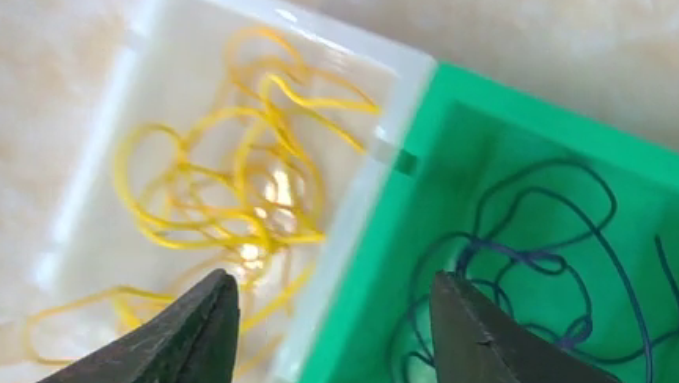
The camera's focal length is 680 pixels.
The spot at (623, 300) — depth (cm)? 26.7 cm
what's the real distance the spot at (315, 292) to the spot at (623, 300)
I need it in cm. 12.6 cm
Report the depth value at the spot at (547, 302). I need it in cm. 27.8 cm
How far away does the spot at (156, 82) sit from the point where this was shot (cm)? 27.5 cm
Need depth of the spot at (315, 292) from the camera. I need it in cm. 23.4 cm
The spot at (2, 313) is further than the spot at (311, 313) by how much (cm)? 15.3 cm
